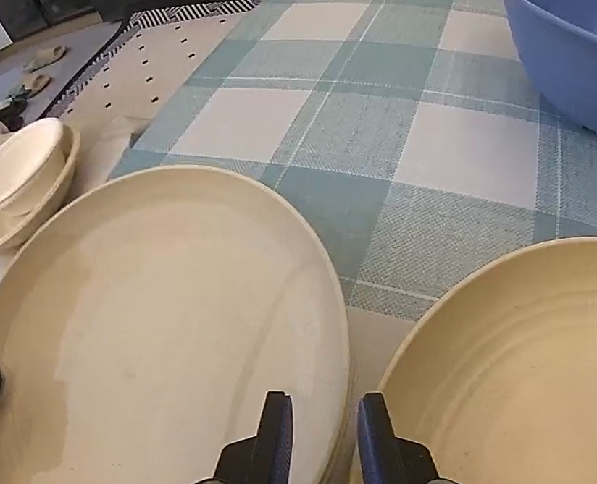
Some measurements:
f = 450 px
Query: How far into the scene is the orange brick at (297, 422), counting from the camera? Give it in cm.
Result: This photo doesn't show any orange brick.
Query: Tell me how far it is between the blue plaid table at (375, 103) and pixel (404, 430). Give it in cm.
Result: 21.7 centimeters.
Query: Locate a single cream plate with one point.
Result: (593, 436)
Query: Which is the closer of the two, pixel (106, 157) or pixel (130, 308)?
Result: Pixel (130, 308).
